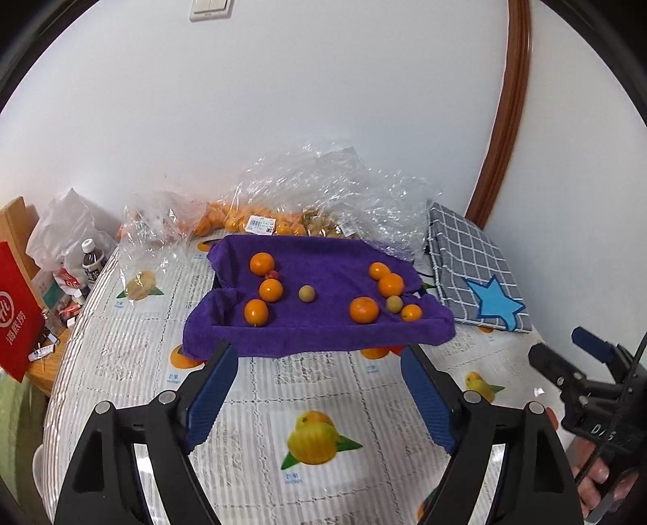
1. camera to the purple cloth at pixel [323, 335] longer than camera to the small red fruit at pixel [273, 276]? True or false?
false
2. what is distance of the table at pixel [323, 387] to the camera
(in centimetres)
27.5 centimetres
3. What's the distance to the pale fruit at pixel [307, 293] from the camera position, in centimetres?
36.1 centimetres
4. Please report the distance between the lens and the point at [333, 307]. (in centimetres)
37.0 centimetres
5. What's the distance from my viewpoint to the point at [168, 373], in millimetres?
243 millimetres
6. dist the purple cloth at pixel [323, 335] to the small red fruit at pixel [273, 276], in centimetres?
13.4 centimetres
